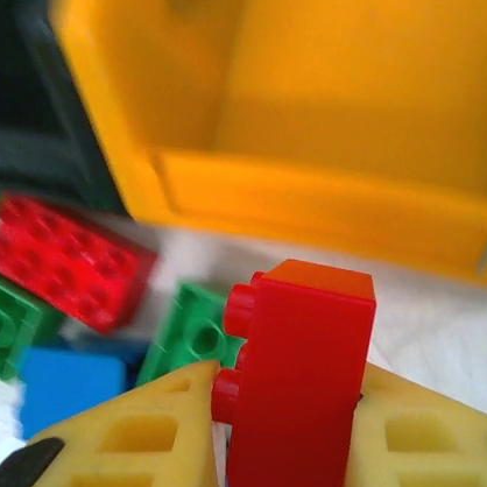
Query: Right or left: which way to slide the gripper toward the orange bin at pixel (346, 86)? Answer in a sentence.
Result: The orange bin at pixel (346, 86) lies to the gripper's right.
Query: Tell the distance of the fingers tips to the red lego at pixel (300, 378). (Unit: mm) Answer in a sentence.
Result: From the fingertips, the distance to the red lego at pixel (300, 378) comes to 22 mm.
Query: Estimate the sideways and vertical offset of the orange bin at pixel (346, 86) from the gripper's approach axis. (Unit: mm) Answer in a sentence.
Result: Aligning the claw with the orange bin at pixel (346, 86) in the gripper's own frame takes 25 mm right and 41 mm up.
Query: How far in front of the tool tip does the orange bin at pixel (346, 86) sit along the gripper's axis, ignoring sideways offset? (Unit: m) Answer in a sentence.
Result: The orange bin at pixel (346, 86) lies ahead of the gripper tips, along the gripper axis, by 0.102 m.
